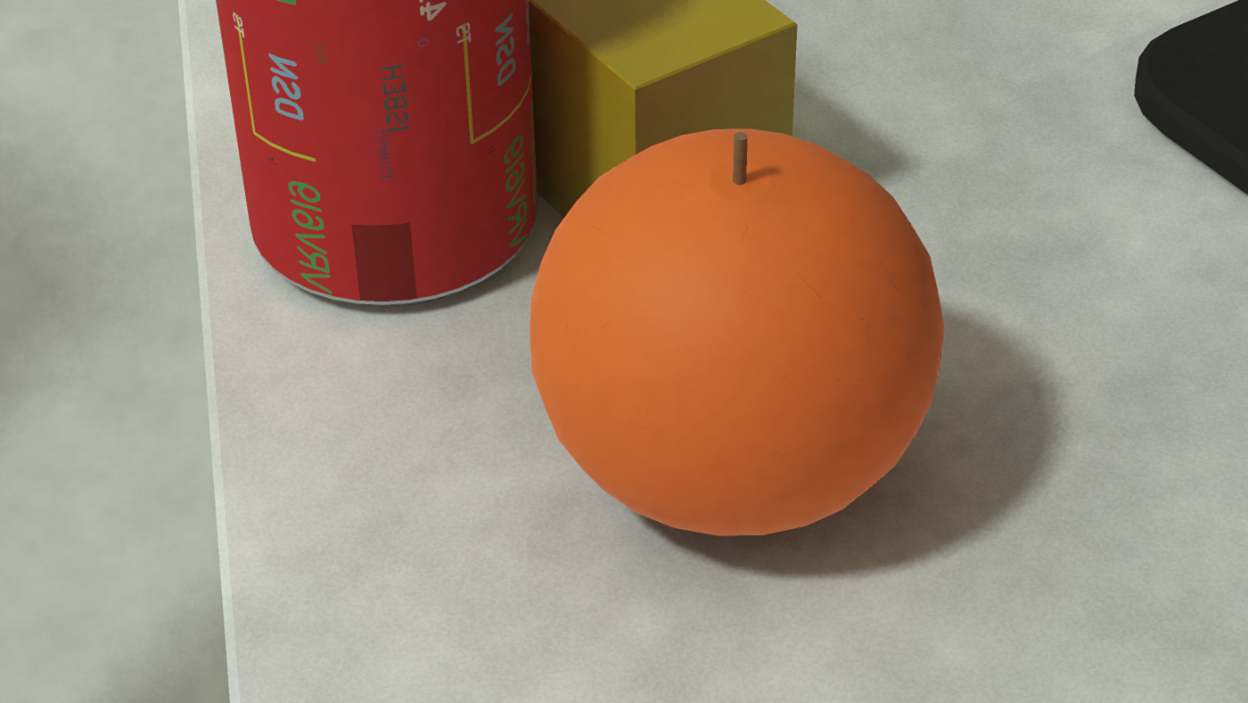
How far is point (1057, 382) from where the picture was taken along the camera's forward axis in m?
0.49

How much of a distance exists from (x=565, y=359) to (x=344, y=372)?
3.38 inches

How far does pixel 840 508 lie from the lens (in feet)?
1.46

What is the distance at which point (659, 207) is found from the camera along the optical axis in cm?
42.4

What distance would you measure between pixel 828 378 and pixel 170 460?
998mm

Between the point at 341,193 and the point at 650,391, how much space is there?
10.5 centimetres

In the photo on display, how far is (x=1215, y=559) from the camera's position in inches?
17.91

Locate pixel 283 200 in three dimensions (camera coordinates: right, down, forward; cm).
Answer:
(-7.3, -3.3, 49.8)

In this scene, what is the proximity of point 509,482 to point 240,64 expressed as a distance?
10.4cm

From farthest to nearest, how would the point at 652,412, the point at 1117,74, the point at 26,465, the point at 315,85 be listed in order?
1. the point at 26,465
2. the point at 1117,74
3. the point at 315,85
4. the point at 652,412

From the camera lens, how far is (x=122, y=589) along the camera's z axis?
1.29 metres

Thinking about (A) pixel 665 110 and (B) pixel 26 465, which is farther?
(B) pixel 26 465

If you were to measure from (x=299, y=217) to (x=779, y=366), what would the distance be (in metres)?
0.13

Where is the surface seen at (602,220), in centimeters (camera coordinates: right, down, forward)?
(-0.4, -2.4, 42.9)

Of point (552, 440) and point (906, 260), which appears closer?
point (906, 260)

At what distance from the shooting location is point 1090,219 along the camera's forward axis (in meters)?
0.54

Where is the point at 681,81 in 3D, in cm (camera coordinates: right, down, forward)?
(1.2, -5.7, 49.0)

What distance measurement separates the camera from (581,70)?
19.69 inches

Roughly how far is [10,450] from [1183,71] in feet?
3.15

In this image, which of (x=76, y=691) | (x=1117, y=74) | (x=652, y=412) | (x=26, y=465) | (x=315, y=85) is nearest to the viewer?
(x=652, y=412)

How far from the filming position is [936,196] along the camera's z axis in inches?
21.35

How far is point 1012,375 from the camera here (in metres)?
0.50

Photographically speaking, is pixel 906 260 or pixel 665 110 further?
pixel 665 110
